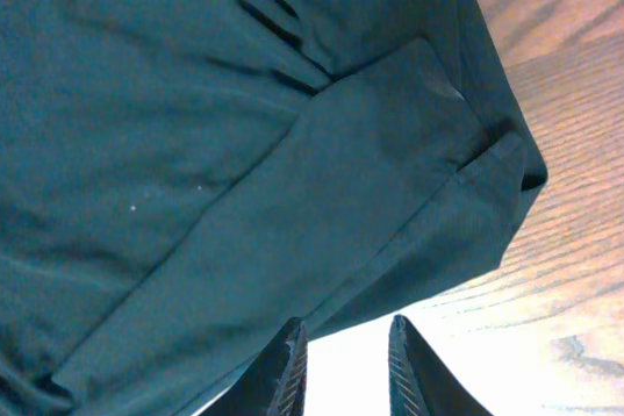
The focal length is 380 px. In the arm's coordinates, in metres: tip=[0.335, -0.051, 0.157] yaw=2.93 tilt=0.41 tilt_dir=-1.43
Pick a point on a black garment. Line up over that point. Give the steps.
Black garment: at (262, 164)
Going straight down, the gripper lands at: (384, 248)
Error right in the image ≈ -0.085 m
Error up in the image ≈ 0.056 m
Image right, in the arm's axes = (cos(yaw), sin(yaw)) = (cos(2.93), sin(2.93)) = (-0.978, 0.210)
Image up, in the arm's axes = (-sin(yaw), cos(yaw)) = (-0.210, -0.978)
Move = error right · image right + error up · image up = -0.085 · (-0.978, 0.210) + 0.056 · (-0.210, -0.978) = (0.071, -0.073) m
Target = tip + move = (0.335, -0.051) + (0.071, -0.073) = (0.406, -0.124) m
Distance to move = √(0.071² + (-0.073)²) = 0.102 m
Already lined up (within 0.02 m)? 0.102 ≥ 0.02, so no
